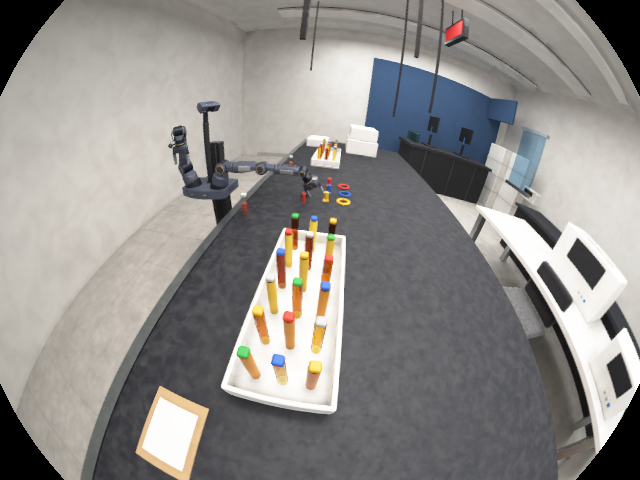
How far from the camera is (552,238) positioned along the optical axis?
178.3 centimetres

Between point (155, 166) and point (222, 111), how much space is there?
2.541 m

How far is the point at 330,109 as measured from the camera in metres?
4.987

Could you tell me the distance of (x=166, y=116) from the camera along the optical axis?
2.518m

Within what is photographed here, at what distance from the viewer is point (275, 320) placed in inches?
29.34

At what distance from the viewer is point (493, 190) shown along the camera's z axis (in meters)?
4.342

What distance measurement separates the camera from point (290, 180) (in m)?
1.973

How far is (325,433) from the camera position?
1.477ft

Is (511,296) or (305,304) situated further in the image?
(511,296)

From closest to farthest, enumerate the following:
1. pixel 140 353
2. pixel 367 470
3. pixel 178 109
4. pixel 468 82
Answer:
pixel 367 470 → pixel 140 353 → pixel 178 109 → pixel 468 82

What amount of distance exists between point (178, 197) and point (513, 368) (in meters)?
4.851

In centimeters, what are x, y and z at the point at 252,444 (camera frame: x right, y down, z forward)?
(-20.0, 60.5, 39.2)

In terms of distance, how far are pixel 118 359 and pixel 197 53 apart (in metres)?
5.013

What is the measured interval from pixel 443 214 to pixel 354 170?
1.182 meters

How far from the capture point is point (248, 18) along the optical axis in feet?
9.109

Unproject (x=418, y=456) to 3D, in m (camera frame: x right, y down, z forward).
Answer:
(0.312, 0.686, 0.360)

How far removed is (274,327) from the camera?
2.363ft

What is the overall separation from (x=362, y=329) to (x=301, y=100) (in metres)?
5.901

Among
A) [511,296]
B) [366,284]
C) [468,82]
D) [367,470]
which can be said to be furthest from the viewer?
[468,82]

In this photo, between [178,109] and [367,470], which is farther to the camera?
[178,109]

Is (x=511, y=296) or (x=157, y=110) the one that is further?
(x=157, y=110)

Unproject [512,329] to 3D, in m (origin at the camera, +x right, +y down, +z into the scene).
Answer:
(1.052, 0.489, 0.737)

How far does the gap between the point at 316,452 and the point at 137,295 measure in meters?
2.291
